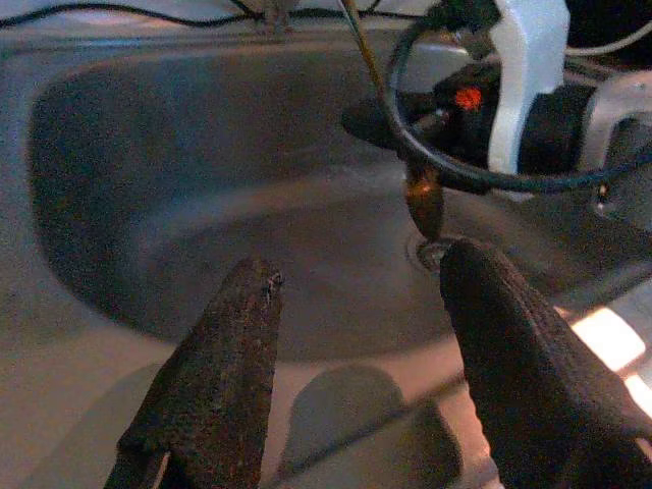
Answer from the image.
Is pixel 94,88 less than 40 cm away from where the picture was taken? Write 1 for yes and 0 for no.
1
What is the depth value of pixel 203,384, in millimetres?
64 mm.
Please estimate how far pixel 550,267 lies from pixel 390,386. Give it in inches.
16 in.
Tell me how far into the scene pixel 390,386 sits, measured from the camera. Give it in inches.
4 in.
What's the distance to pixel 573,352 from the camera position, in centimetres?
7 cm.
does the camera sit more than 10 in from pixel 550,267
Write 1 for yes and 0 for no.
1
